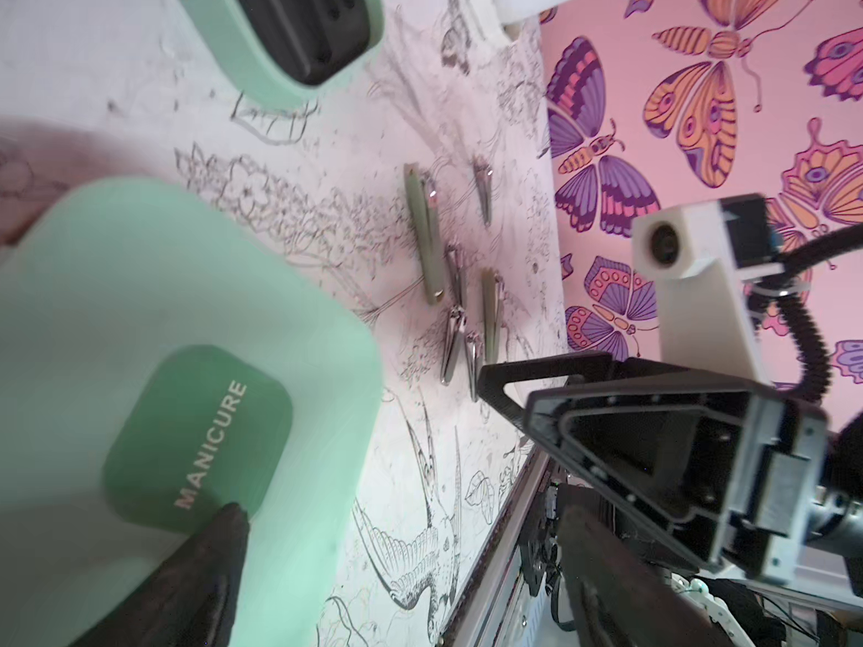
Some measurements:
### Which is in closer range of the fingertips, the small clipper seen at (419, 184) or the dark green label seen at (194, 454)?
the dark green label

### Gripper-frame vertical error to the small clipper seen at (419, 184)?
0.051 m up

